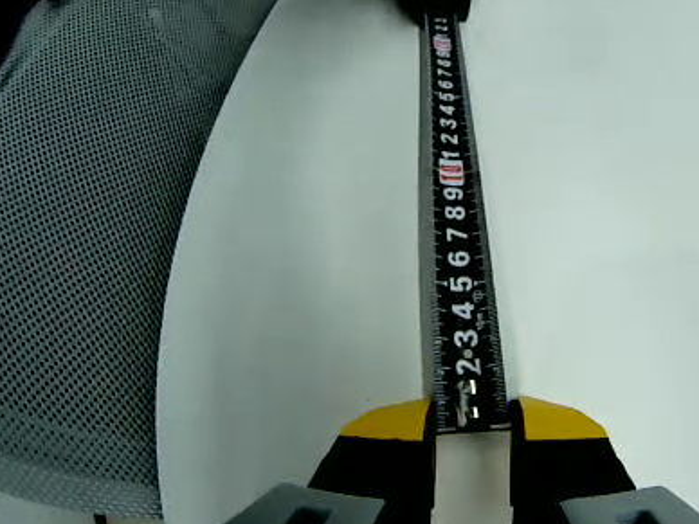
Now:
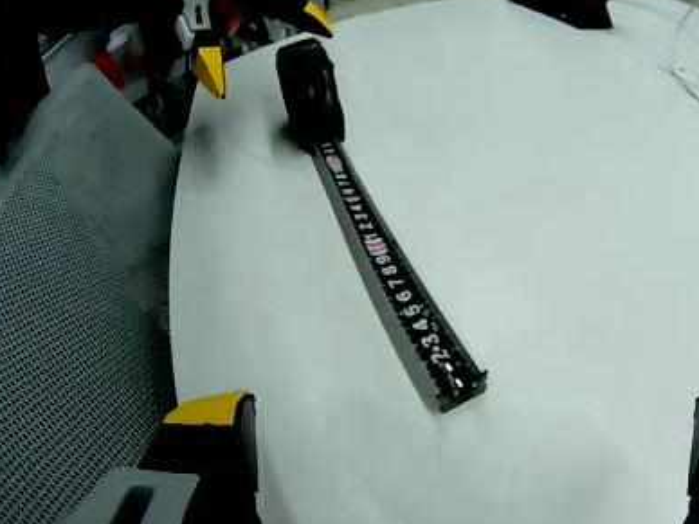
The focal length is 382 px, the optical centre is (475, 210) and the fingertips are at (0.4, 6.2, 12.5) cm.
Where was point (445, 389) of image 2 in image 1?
[453, 411]
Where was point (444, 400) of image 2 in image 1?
[443, 422]
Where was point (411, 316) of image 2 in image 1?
[457, 291]
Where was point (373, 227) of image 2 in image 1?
[458, 144]
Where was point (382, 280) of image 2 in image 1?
[440, 224]
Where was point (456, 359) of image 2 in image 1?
[487, 380]
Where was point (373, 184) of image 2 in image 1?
[480, 87]
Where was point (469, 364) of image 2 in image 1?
[500, 397]
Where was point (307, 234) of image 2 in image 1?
[376, 128]
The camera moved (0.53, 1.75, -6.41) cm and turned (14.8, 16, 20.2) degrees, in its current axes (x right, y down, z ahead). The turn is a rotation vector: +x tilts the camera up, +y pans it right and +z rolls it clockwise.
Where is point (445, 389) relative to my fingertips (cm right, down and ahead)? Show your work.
Match in image 1: (453, 411)
Lens distortion: large, but it mostly cancels out here
Corrected for the turn = (453, 411) rotated by (-14.8, -16, -20.2) degrees = (438, 584)
Disparity in y = 584 - 389 = 195 px
Pixels from centre = 584 - 210 = 374 px
Depth = (focal length * move down - pixels from centre * move ahead) / disparity = (382 * 1.75 - 374 * (-6.41)) / 195 = (668.5 - (-2397.34)) / 195 = 3065.84 / 195 = 15.7 cm
Right of the camera: about -1.3 cm
Down from the camera: about 8.0 cm
Offset = (right, down, depth) - fingertips = (-1.3, 8.0, 15.7) - (0.4, 6.2, 12.5) = (-1.7, 1.8, 3.2) cm
If I closed now, would that point be between the fingertips? no
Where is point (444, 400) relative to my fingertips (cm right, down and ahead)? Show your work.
Match in image 1: (443, 422)
Lens distortion: large, but it mostly cancels out here
Corrected for the turn = (443, 422) rotated by (-14.8, -16, -20.2) degrees = (431, 607)
Disparity in y = 607 - 400 = 207 px
Pixels from centre = 607 - 210 = 397 px
Depth = (focal length * move down - pixels from centre * move ahead) / disparity = (382 * 1.75 - 397 * (-6.41)) / 207 = (668.5 - (-2544.77)) / 207 = 3213.27 / 207 = 15.5 cm
Right of the camera: about -1.4 cm
Down from the camera: about 8.5 cm
Offset = (right, down, depth) - fingertips = (-1.4, 8.5, 15.5) - (0.4, 6.2, 12.5) = (-1.8, 2.3, 3.0) cm
If I closed now, would that point be between the fingertips? no
